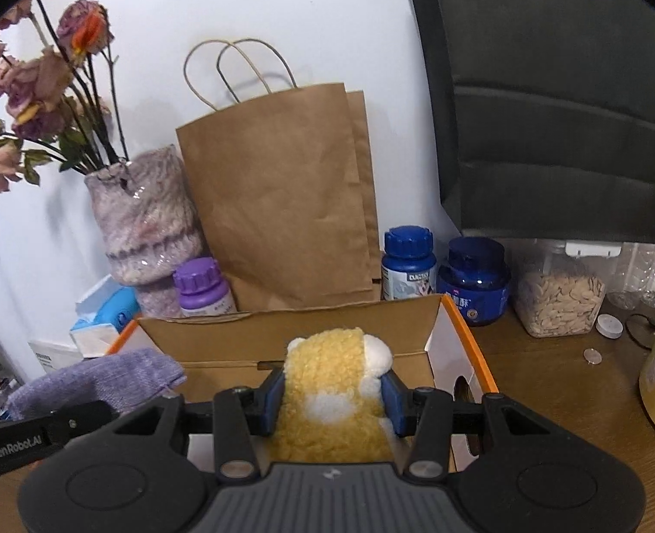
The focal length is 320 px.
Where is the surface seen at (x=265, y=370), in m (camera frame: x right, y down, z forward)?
(-0.064, 0.106, 0.312)

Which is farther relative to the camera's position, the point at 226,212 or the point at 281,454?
the point at 226,212

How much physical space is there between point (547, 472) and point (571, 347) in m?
0.320

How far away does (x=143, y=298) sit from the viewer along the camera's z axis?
14.08 inches

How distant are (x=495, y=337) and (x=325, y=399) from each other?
0.272 m

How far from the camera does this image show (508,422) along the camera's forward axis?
72mm

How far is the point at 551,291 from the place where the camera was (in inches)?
10.54

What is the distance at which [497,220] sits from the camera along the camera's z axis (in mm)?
241

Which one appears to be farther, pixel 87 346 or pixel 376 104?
pixel 87 346

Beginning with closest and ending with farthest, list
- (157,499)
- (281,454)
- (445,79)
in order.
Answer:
(157,499) < (281,454) < (445,79)

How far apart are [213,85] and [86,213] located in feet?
1.124

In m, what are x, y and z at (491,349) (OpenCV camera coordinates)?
(0.170, 0.083, 0.294)

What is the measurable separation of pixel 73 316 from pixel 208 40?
683 mm

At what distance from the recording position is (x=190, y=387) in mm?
298

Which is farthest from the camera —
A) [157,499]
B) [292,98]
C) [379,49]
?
[379,49]

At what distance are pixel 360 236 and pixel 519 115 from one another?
0.192 metres

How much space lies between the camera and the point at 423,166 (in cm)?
34.5

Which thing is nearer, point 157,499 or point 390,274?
point 157,499

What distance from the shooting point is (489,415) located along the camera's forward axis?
72mm

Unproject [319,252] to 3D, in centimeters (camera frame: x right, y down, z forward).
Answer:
(-0.8, -1.5, 32.4)

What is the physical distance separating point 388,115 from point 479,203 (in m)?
0.156

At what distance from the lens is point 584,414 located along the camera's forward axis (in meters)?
0.191

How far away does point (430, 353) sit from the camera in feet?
0.941
